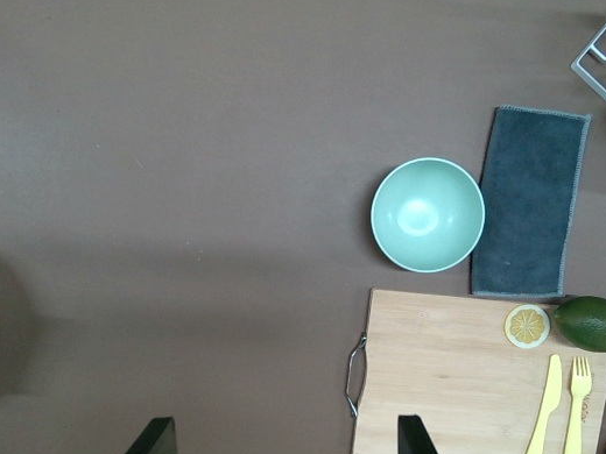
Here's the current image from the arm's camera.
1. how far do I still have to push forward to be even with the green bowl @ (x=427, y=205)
0.410 m
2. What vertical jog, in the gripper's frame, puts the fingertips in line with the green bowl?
0.087 m up
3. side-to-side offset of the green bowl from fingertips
0.152 m right
